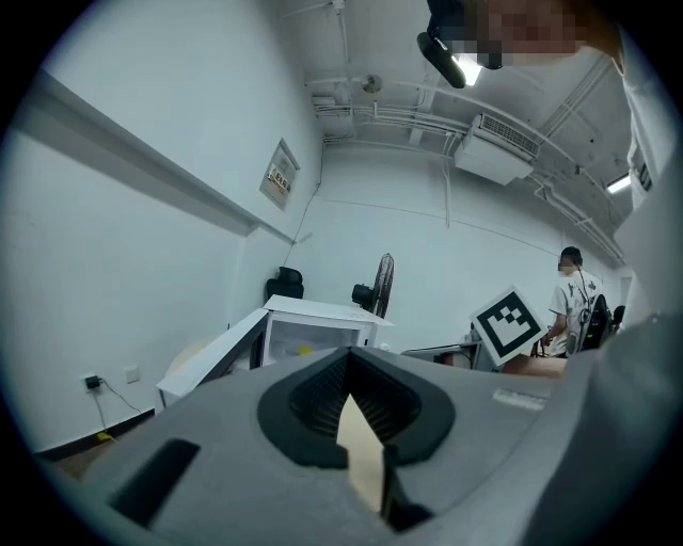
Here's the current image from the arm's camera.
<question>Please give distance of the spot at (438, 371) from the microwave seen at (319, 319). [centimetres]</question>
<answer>My estimate is 42.7 centimetres.</answer>
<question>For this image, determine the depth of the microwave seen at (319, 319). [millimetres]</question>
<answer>Close to 467 millimetres.</answer>
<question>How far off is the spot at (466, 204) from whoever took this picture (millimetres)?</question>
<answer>Looks like 1751 millimetres.</answer>
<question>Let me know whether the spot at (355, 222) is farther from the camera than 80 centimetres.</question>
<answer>Yes.</answer>
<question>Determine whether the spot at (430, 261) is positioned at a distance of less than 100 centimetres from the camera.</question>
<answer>No.</answer>
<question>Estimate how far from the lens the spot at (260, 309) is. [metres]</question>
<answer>The camera is 0.395 metres from the spot at (260, 309).</answer>
